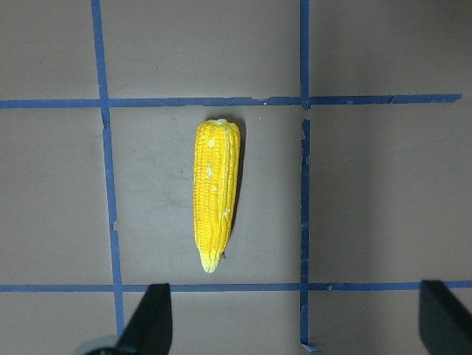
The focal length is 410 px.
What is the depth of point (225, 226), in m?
0.480
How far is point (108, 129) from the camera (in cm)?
49.0
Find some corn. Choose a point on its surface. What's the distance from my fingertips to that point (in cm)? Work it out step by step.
Where the fingertips would meet: pixel (291, 291), depth: about 16.0 cm
Corn: pixel (218, 137), depth: about 45.7 cm
Forward = object depth - fingertip depth = 45.7 - 16.0 = 29.7 cm
Right of the fingertips: about -6.1 cm
Down from the fingertips: about -6.5 cm
Straight-line distance = sqrt(forward^2 + right^2 + down^2) = sqrt(29.7^2 + (-6.1)^2 + (-6.5)^2) = 31.0 cm
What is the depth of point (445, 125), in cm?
48.6
